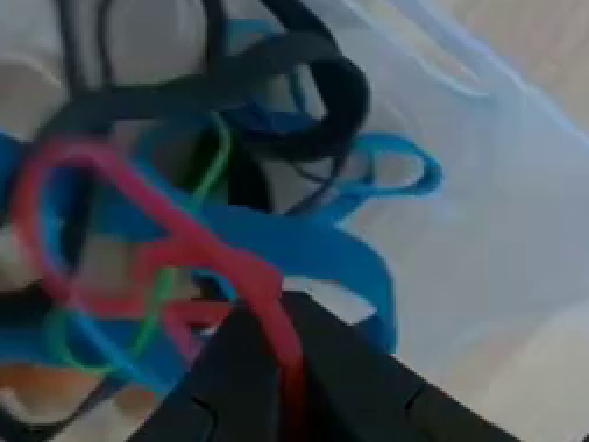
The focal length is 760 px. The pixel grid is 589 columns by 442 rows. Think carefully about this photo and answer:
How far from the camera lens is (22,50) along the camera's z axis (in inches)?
7.59

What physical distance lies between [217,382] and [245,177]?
12.1 cm

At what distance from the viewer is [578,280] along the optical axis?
25.3 centimetres

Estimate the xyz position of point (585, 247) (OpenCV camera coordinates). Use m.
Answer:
(0.090, 0.008, 0.250)

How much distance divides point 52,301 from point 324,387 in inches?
4.17

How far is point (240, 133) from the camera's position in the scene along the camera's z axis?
0.615ft

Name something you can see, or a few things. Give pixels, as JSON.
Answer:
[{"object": "red rubber band", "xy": [105, 231]}, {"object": "clear bin", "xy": [506, 140]}]

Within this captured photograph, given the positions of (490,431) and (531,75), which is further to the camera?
(531,75)

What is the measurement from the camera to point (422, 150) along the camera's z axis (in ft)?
0.73

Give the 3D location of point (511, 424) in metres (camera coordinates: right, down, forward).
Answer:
(0.071, 0.067, 0.265)

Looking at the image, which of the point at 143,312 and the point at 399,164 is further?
the point at 399,164

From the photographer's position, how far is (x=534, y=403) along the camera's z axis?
0.26m

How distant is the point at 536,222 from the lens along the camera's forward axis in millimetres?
243

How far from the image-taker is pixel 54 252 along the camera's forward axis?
156 millimetres

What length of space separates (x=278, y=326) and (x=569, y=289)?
183mm

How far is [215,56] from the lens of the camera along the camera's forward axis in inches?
7.30

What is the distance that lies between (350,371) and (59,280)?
3.85 inches

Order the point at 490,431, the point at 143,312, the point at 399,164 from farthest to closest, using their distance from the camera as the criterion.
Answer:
1. the point at 399,164
2. the point at 143,312
3. the point at 490,431
